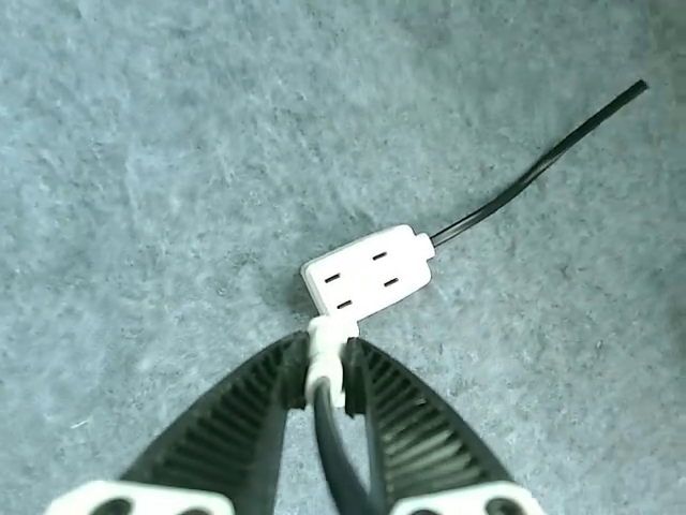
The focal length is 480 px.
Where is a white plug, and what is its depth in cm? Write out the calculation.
Pixel: (379, 268)
Opposite edges: (314, 300), (432, 246)
Size in pixels = sqrt((432 - 314)**2 + (300 - 246)**2) = 130 px
True size ~ 5.7 cm
Depth = focal length * true size / size in pixels = 480 * 5.7 / 130 = 21.0 cm
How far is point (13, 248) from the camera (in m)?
0.183
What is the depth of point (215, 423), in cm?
9.2
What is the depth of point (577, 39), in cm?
24.6
